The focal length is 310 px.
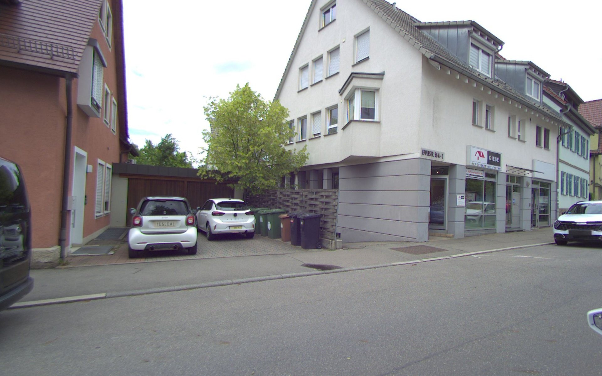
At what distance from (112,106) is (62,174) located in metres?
8.00

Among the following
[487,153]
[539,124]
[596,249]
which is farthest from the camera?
[539,124]

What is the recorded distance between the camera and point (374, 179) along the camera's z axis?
12688 millimetres

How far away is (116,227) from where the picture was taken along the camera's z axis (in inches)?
492

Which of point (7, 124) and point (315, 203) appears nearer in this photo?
point (7, 124)

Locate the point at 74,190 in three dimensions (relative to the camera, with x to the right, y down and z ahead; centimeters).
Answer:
(-657, 1, 887)

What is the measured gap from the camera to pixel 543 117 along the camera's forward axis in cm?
1678

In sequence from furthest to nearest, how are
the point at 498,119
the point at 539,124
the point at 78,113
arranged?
the point at 539,124
the point at 498,119
the point at 78,113

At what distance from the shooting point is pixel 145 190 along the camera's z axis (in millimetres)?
14337

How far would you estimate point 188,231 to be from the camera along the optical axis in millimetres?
8141

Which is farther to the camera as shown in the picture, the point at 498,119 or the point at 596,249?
the point at 498,119

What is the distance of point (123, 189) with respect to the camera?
45.0 ft

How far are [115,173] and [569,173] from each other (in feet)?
92.8

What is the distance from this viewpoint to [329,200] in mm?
9729

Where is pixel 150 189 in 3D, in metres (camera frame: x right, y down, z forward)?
(-7.13, -0.05, 14.42)

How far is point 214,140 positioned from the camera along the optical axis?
14.5m

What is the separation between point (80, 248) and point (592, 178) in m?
41.3

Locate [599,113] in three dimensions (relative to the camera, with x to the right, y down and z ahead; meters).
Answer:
(31.28, -7.82, 32.61)

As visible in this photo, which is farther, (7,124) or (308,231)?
(308,231)

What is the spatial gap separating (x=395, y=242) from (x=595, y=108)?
3786cm

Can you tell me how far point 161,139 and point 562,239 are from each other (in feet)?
70.2

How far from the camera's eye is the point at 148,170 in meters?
14.0

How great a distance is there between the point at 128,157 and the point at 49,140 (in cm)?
1065
